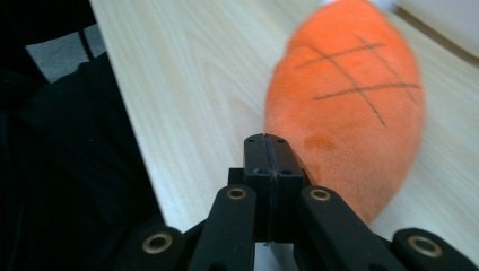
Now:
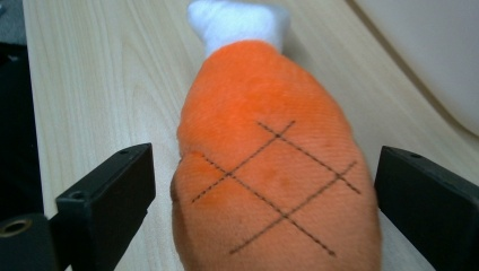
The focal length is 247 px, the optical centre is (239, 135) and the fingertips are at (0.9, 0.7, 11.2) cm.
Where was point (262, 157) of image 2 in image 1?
[354, 54]
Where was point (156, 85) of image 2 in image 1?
[223, 60]
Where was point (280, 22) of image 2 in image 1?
out of view
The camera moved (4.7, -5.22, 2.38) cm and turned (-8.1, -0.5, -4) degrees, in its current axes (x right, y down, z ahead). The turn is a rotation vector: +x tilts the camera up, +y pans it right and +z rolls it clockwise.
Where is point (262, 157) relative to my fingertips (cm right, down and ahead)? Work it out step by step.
Match in image 1: (354, 54)
Lens distortion: small
Corrected for the turn = (354, 54) rotated by (8.1, 0.5, 4) degrees = (370, 22)
Shift in y = 22 - 157 = -135 px
Pixels from centre = 22 - 135 = -113 px
Depth = (focal length × move down - pixels from centre × move ahead) / shift = (247 × (-5.22) - (-113) × 2.38) / (-135) = (-1289.34 - (-268.94)) / (-135) = -1020.4 / (-135) = 7.6 cm
Right of the camera = (x - centre x) × depth / focal length = (262 - 239) × 7.6 / 247 = 0.7 cm
Down from the camera = (y - centre y) × depth / focal length = (157 - 135) × 7.6 / 247 = 0.7 cm
Offset = (right, down, depth) - fingertips = (0.7, 0.7, 7.6) - (0.9, 0.7, 11.2) = (-0.2, 0.0, -3.6) cm
Between the fingers? maybe
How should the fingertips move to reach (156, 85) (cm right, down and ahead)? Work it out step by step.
Match in image 1: (223, 60)
Lens distortion: small
Corrected for the turn = (223, 60) rotated by (8.1, 0.5, 4) degrees = (231, 19)
Shift in x = 231 - 156 = 75 px
Pixels from centre = 231 - 239 = -8 px
Depth = (focal length × move right - pixels from centre × move ahead) / shift = (247 × 4.7 - (-8) × 2.38) / 75 = (1160.9 - (-19.04)) / 75 = 1179.94 / 75 = 15.7 cm
Right of the camera = (x - centre x) × depth / focal length = (156 - 239) × 15.7 / 247 = -5.3 cm
Down from the camera = (y - centre y) × depth / focal length = (85 - 135) × 15.7 / 247 = -3.2 cm
Offset = (right, down, depth) - fingertips = (-5.3, -3.2, 15.7) - (0.9, 0.7, 11.2) = (-6.2, -3.9, 4.5) cm
Between the fingers? no
